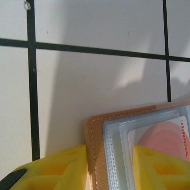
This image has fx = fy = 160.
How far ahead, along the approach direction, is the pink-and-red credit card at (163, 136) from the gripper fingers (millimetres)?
14 mm.

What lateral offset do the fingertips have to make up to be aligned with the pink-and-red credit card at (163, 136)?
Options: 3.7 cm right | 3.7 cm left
3.7 cm right

